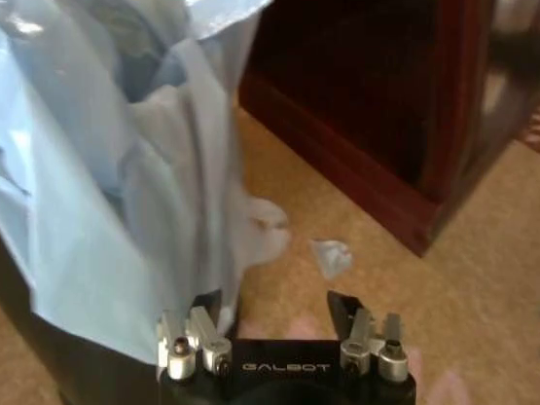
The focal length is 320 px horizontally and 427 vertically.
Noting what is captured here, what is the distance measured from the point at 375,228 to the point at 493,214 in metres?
0.198

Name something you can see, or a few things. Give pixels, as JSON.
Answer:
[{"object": "black wall", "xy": [52, 351]}, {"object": "pale-blue film", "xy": [110, 157]}]

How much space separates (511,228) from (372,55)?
14.31 inches

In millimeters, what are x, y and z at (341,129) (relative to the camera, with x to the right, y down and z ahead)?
(117, -90, 525)

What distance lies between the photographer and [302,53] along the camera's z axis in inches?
27.16

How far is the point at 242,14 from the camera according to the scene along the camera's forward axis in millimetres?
235

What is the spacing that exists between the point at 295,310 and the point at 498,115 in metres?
0.415

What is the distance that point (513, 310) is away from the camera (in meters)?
0.416

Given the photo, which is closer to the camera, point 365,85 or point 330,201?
point 330,201

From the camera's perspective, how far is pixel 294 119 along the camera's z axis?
0.582 metres

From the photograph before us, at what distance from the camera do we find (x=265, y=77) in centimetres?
62.6

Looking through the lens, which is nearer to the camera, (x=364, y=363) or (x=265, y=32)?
(x=364, y=363)

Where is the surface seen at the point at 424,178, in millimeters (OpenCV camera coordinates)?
(208, -24, 432)

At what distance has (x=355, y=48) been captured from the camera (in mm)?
711

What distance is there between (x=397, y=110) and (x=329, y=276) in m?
0.267

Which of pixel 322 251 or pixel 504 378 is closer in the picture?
pixel 504 378

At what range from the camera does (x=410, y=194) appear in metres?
0.449

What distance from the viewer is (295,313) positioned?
0.412 meters
